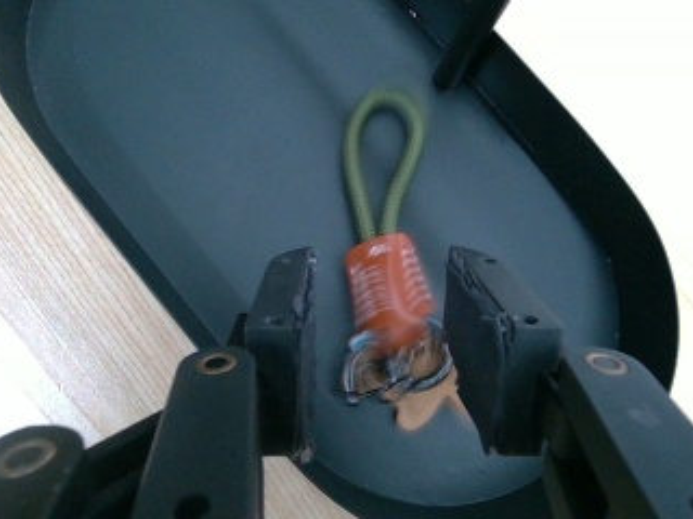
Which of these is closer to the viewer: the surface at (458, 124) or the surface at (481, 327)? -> surface at (481, 327)
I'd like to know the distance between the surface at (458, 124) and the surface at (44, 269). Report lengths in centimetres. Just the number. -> 17.5
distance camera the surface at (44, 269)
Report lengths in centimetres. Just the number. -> 17.7
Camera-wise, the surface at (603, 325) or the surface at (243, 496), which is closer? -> surface at (243, 496)
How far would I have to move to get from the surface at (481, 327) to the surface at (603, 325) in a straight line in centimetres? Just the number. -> 14.1
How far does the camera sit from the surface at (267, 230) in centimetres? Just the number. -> 18.8
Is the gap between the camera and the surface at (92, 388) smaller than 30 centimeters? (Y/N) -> Y.
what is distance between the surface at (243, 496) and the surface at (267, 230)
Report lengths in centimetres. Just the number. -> 14.6
